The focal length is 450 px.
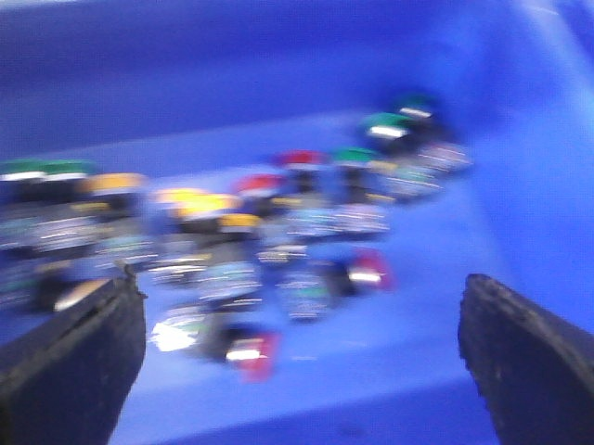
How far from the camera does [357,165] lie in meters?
0.389

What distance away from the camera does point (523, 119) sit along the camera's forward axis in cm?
32.1

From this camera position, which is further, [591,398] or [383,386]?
[383,386]

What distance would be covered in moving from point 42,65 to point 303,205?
0.214m

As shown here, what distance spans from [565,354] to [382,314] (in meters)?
0.303

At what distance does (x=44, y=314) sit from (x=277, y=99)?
250 millimetres

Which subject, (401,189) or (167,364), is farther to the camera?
(401,189)

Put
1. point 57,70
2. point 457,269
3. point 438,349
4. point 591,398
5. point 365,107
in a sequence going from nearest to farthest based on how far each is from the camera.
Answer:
1. point 591,398
2. point 57,70
3. point 438,349
4. point 457,269
5. point 365,107

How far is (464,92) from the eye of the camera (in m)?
0.388

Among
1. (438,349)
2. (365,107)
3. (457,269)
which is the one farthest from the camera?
(365,107)

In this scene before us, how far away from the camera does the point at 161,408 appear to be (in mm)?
330

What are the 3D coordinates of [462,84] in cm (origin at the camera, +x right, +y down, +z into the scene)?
(14.0, -9.9, 38.8)

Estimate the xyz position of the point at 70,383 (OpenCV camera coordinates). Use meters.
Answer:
(-0.037, 0.029, 0.074)

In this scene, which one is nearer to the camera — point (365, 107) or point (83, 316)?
point (83, 316)

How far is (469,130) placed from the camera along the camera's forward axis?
39.5 cm

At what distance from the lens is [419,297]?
1.222 ft

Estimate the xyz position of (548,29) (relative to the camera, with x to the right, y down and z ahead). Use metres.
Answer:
(0.153, -0.105, 0.280)

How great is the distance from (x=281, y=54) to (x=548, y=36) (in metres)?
0.181

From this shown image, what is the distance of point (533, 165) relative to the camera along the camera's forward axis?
0.323m

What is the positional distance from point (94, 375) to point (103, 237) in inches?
11.83

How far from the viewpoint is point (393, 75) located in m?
0.404

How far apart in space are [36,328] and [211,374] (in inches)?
11.32

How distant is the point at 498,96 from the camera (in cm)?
34.4
